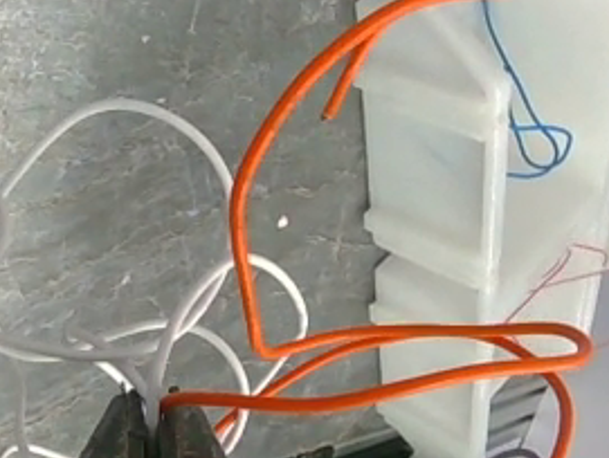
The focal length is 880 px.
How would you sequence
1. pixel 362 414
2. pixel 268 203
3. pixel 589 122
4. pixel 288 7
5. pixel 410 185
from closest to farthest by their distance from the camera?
pixel 288 7, pixel 268 203, pixel 410 185, pixel 589 122, pixel 362 414

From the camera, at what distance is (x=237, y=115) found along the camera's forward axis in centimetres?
37.0

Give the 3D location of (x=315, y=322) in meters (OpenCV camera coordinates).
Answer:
(0.005, 0.051, 0.488)

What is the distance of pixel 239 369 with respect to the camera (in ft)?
1.398

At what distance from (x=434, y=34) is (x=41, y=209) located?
0.574 ft

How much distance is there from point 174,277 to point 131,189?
0.055 metres

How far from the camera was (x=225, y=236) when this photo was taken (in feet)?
1.290

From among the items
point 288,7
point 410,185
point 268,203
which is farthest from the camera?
point 410,185

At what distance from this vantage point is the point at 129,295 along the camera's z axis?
0.357 metres

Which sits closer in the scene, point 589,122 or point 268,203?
point 268,203

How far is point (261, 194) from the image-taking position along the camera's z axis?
40.3 centimetres

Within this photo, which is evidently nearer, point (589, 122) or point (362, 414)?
point (589, 122)

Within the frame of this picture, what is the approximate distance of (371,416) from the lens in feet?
1.940

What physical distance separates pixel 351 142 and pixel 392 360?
0.165 m

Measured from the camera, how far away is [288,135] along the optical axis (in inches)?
15.90

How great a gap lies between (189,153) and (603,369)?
0.622 m

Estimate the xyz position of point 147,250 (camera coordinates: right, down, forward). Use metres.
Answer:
(-0.065, 0.009, 0.356)

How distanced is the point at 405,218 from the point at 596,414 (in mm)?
496

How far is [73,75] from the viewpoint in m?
0.294

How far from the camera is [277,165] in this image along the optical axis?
404 millimetres

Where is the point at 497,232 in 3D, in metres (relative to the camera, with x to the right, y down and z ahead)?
(0.087, 0.002, 0.423)

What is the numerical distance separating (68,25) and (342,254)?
0.764 ft

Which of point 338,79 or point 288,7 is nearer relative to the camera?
point 288,7
